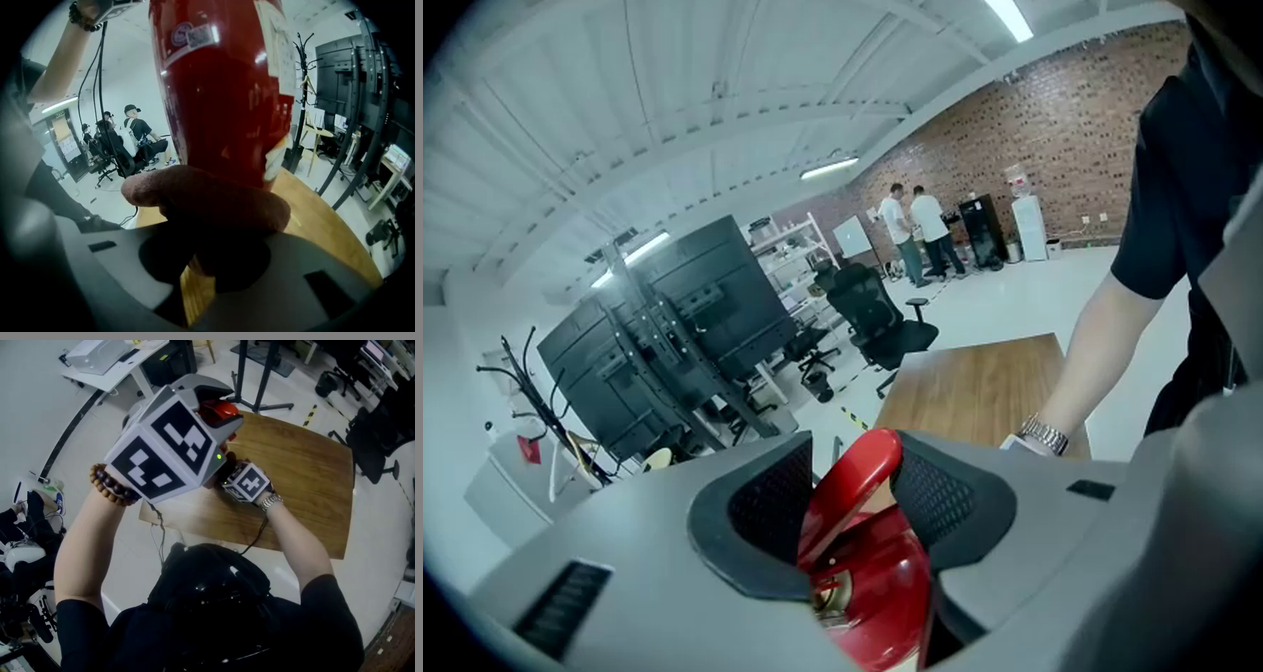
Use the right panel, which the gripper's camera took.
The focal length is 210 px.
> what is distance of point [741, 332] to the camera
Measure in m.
About 0.967 meters.
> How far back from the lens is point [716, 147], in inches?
About 65.9 inches.
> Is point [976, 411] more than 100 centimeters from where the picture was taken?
No.
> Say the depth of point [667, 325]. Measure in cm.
About 74.2 centimeters.
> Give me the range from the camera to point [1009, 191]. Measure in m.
About 2.191 meters.
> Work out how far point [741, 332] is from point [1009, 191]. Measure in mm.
About 3704 millimeters.
